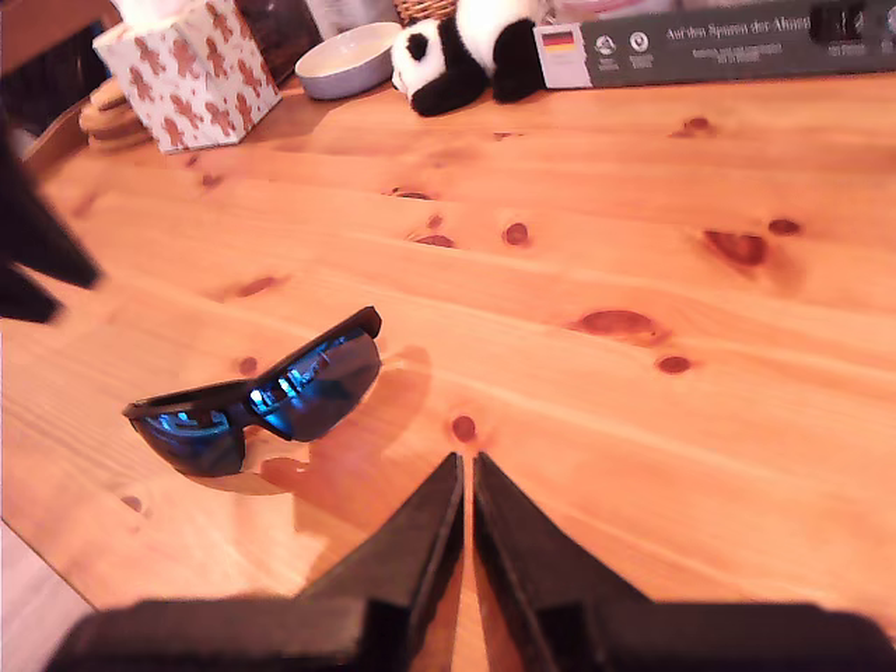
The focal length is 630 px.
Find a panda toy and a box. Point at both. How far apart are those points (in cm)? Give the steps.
Panda toy: at (445, 59), depth ≈ 56.9 cm
Box: at (193, 77), depth ≈ 63.0 cm
Difference across the image ≈ 25.1 cm
Depth difference = 63.0 − 56.9 = 6.1 cm
Straight-line distance = √(difference across the image² + depth difference²) = √(25.1² + 6.1²) = 25.8 cm
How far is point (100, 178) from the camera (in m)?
0.728
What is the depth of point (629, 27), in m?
0.469
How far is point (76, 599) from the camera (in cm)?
29.9
